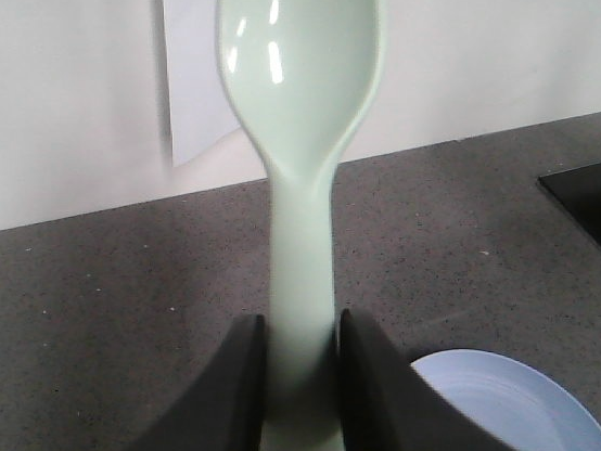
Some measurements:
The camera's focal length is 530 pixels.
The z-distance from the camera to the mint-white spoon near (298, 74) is 0.127 m.
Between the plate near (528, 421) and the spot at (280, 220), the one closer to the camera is the spot at (280, 220).
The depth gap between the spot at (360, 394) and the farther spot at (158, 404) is 0.381 m.
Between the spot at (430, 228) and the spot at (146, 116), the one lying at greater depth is the spot at (430, 228).
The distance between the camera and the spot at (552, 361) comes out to 0.540 m.
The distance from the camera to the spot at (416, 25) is 0.580 m.
